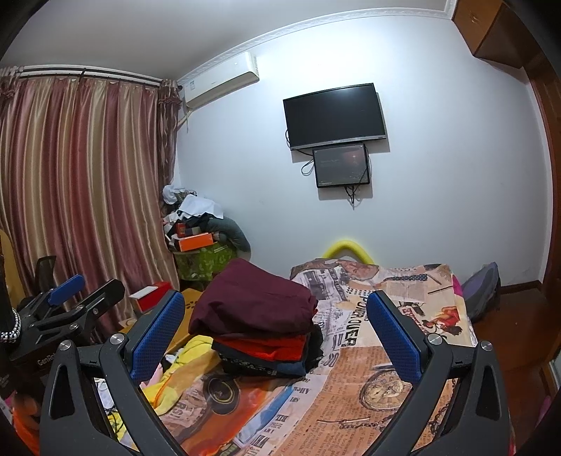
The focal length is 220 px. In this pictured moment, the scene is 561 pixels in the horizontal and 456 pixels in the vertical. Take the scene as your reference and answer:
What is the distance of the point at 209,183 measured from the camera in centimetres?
201.3

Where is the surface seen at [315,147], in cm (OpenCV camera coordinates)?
(30.4, -62.6, 146.7)

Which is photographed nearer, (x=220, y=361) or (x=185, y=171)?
(x=220, y=361)

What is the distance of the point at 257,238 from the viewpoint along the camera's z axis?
1.91m

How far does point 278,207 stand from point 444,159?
1375 millimetres

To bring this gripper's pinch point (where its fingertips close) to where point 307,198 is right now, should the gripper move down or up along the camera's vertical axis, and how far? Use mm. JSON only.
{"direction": "up", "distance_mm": 306}

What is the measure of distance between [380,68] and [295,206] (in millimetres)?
1330

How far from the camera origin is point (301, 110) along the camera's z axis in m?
1.43

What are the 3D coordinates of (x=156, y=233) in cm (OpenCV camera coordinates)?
(-103.4, 0.0, 172.5)

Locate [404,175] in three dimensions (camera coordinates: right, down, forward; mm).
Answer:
(918, -402, 1277)

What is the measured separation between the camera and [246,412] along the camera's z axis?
0.38 meters

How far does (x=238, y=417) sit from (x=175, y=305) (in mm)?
470

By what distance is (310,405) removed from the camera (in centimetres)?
33.7

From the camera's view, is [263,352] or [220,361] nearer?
[263,352]

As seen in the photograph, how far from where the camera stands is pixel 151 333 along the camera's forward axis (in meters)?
0.08

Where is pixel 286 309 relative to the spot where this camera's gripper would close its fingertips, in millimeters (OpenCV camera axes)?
(28, 130, 323)

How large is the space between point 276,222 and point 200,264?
0.71 metres

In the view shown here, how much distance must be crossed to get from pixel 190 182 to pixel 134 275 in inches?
43.89

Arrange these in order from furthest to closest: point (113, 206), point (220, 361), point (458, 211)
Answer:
point (113, 206), point (458, 211), point (220, 361)

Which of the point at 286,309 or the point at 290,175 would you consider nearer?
the point at 286,309

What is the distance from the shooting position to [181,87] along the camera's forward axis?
190.4cm

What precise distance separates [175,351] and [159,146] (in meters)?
1.93

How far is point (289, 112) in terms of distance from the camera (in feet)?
4.81

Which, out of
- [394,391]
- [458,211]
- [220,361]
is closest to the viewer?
[394,391]

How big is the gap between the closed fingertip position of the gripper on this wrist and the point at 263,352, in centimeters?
37.6

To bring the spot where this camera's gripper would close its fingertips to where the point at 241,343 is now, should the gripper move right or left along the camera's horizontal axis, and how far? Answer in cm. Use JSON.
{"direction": "left", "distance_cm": 7.2}

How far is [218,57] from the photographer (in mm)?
1631
